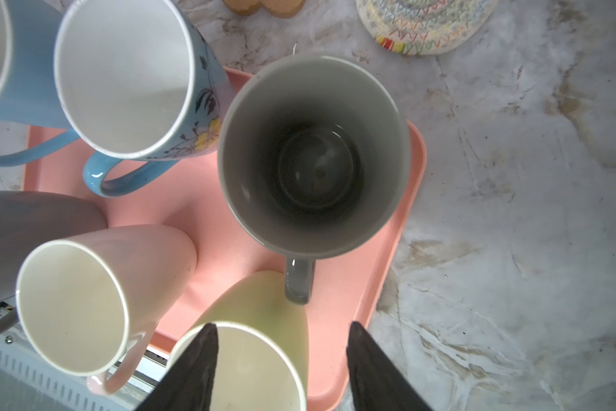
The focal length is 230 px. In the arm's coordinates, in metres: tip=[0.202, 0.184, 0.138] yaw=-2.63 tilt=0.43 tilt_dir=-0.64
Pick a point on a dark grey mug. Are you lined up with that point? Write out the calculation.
Dark grey mug: pixel (8, 221)
Spot straight below the gripper: (292, 304)
Gap right in the image ≈ -0.208 m
Gap up in the image ≈ 0.032 m
Image right, in the arm's axes = (cos(yaw), sin(yaw)) = (cos(-2.63), sin(-2.63)) = (-0.872, -0.490)
Image up, in the arm's axes = (-sin(yaw), cos(yaw)) = (0.490, -0.872)
Move = gap right * image right + gap up * image up = -0.208 * (-0.872, -0.490) + 0.032 * (0.490, -0.872) = (0.197, 0.074) m
Target = tip + move = (0.202, 0.184) + (0.197, 0.074) = (0.399, 0.258) m
Distance to move = sqrt(0.197^2 + 0.074^2) = 0.210 m
Lined up (within 0.02 m)? 0.210 >= 0.02, so no
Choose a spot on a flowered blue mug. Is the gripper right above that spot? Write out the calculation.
Flowered blue mug: pixel (147, 93)
Spot straight below the gripper: (292, 304)
Gap right in the image ≈ -0.104 m
Gap up in the image ≈ 0.115 m
Image right, in the arm's axes = (cos(yaw), sin(yaw)) = (cos(-2.63), sin(-2.63)) = (-0.872, -0.490)
Image up, in the arm's axes = (-sin(yaw), cos(yaw)) = (0.490, -0.872)
Move = gap right * image right + gap up * image up = -0.104 * (-0.872, -0.490) + 0.115 * (0.490, -0.872) = (0.147, -0.049) m
Target = tip + move = (0.202, 0.184) + (0.147, -0.049) = (0.349, 0.135) m
Distance to move = sqrt(0.147^2 + (-0.049)^2) = 0.155 m
Lined up (within 0.02 m)? 0.155 >= 0.02, so no
